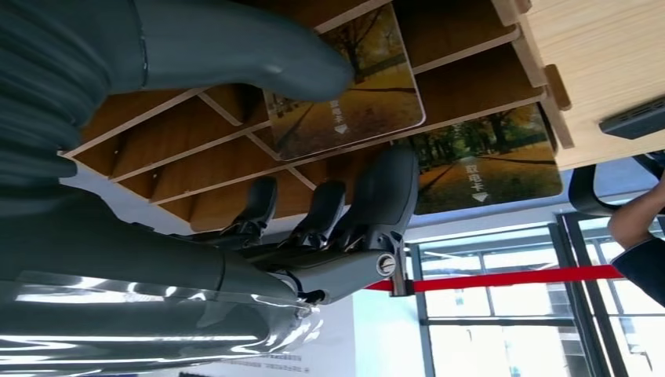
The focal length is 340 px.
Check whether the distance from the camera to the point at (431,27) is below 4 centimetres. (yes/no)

no

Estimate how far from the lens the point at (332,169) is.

15.9 centimetres

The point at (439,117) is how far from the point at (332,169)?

5.8 centimetres

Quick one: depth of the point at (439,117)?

11.6 centimetres

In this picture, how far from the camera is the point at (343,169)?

15.6 centimetres

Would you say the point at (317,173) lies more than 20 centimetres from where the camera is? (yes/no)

no

